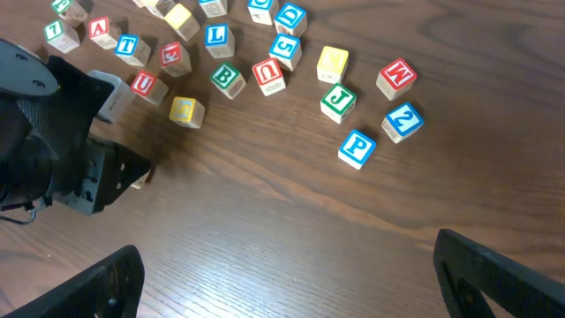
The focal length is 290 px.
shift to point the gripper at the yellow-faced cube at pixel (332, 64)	right by 2.3 inches and up by 1.2 inches
